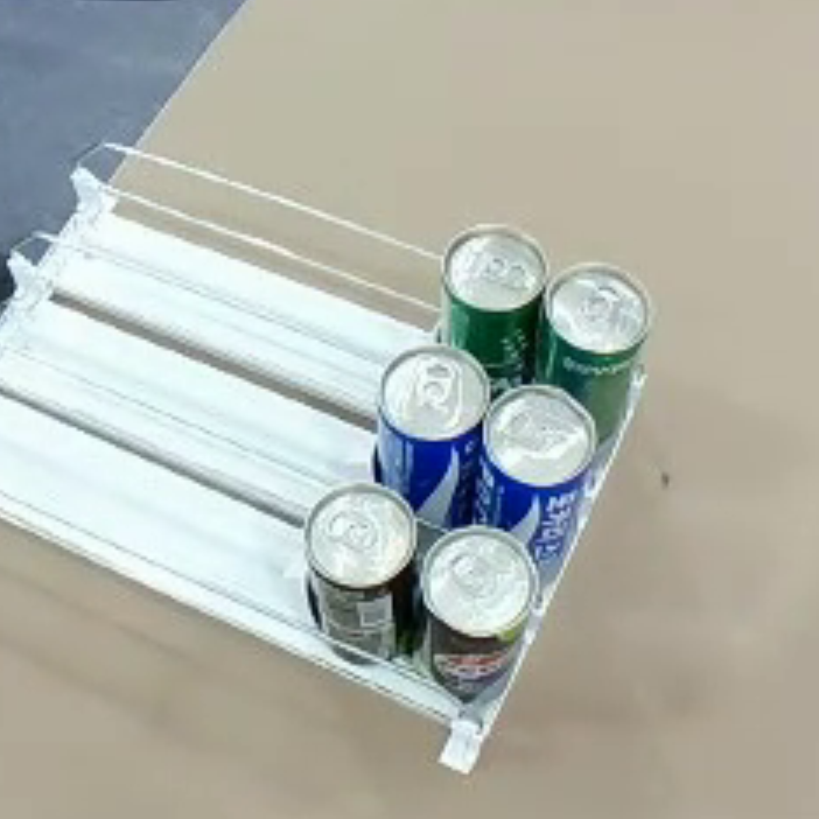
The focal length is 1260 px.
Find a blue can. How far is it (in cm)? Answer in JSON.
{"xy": [544, 446], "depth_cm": 55.0}
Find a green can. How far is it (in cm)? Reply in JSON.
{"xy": [495, 264], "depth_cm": 59.4}
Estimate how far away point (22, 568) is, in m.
0.709
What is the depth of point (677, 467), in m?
0.693
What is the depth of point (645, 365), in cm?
72.0
